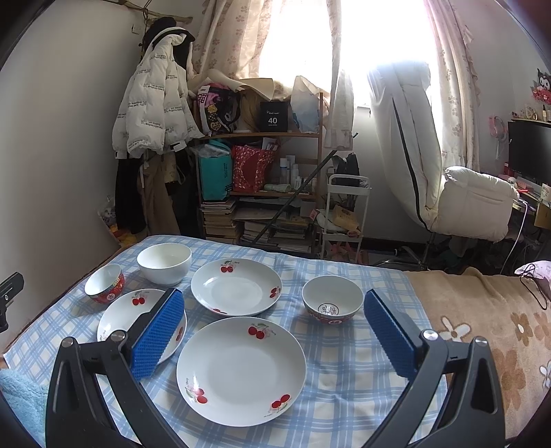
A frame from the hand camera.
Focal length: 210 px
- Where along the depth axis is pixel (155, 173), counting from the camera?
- Roughly 1047 millimeters from the viewpoint.
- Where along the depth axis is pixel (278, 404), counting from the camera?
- Roughly 210 millimeters from the viewpoint.
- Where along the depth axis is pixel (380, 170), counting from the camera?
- Roughly 1221 millimeters from the viewpoint.
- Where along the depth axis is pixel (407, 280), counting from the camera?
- Roughly 458 millimeters from the viewpoint.
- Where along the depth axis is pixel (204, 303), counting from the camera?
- Roughly 359 millimeters from the viewpoint.
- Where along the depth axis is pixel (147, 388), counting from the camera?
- Roughly 205 millimeters from the viewpoint.
